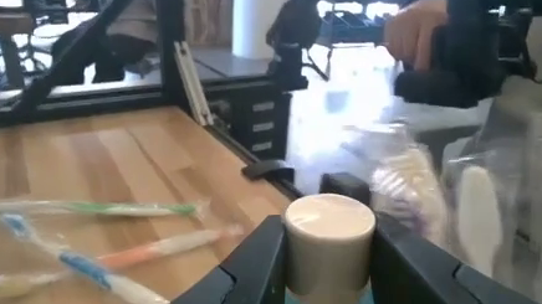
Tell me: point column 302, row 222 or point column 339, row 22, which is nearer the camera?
point column 302, row 222
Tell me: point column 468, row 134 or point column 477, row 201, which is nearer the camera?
point column 477, row 201
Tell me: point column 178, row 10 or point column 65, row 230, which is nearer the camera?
point column 65, row 230
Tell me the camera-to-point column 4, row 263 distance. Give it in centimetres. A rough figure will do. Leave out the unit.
33
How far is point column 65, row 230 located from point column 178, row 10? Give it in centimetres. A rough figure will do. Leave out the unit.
41
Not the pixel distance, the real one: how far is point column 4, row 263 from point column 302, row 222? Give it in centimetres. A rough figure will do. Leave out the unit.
33
